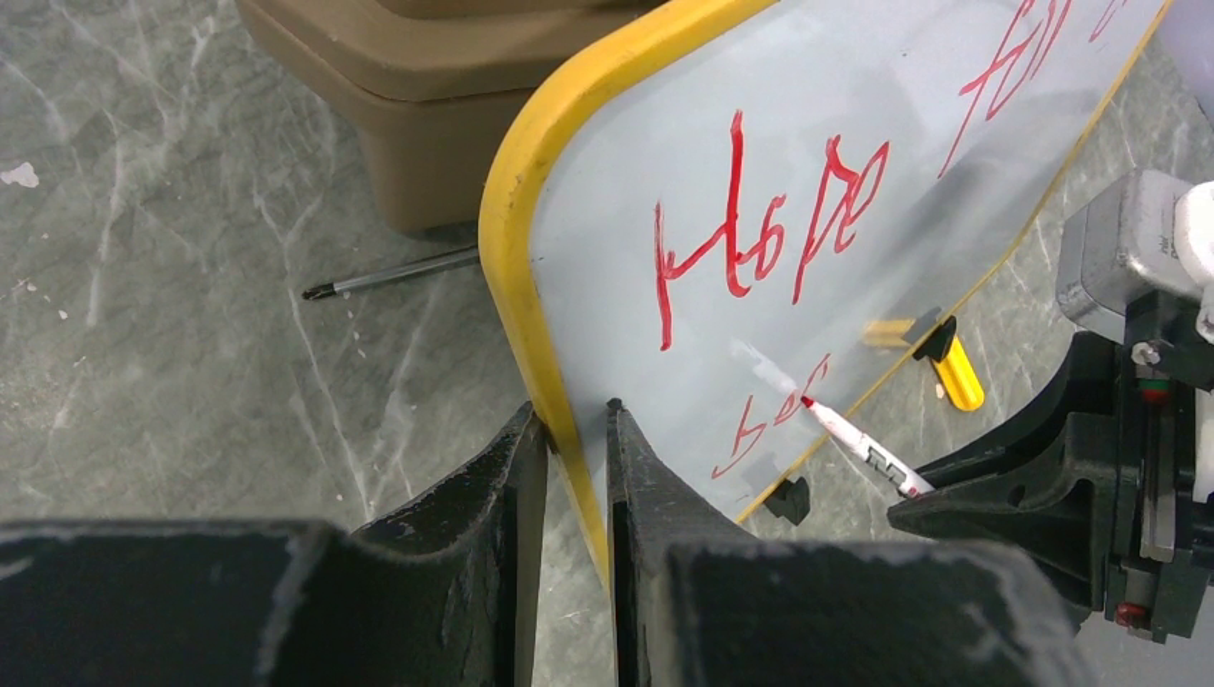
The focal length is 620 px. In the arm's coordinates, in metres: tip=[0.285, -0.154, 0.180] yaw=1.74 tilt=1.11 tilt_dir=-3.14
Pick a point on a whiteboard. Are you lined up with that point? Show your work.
Whiteboard: at (795, 192)
Spot straight below the gripper: (579, 420)
Offset right in the image ≈ 0.038 m
Offset up in the image ≈ 0.048 m
Image right, in the arm's axes = (cos(yaw), sin(yaw)) = (cos(1.74), sin(1.74)) = (-0.168, 0.986)
Image up, in the arm's axes = (-sin(yaw), cos(yaw)) = (-0.986, -0.168)
Move = offset right · image right + offset up · image up = 0.038 · (-0.168, 0.986) + 0.048 · (-0.986, -0.168) = (-0.054, 0.029) m
Target = tip + move = (0.285, -0.154) + (-0.054, 0.029) = (0.231, -0.125) m
Distance to move = √((-0.054)² + 0.029²) = 0.061 m
Lined up (within 0.02 m)? 0.061 ≥ 0.02, so no
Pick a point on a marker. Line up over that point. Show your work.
Marker: at (871, 451)
Spot straight below the gripper: (579, 420)
Offset right in the image ≈ 0.152 m
Offset up in the image ≈ -0.003 m
Image right, in the arm's axes = (cos(yaw), sin(yaw)) = (cos(1.74), sin(1.74)) = (-0.168, 0.986)
Image up, in the arm's axes = (-sin(yaw), cos(yaw)) = (-0.986, -0.168)
Move = offset right · image right + offset up · image up = 0.152 · (-0.168, 0.986) + (-0.003) · (-0.986, -0.168) = (-0.023, 0.150) m
Target = tip + move = (0.285, -0.154) + (-0.023, 0.150) = (0.262, -0.004) m
Distance to move = √((-0.023)² + 0.150²) = 0.152 m
Lined up before moving (within 0.02 m)? 0.152 ≥ 0.02, so no
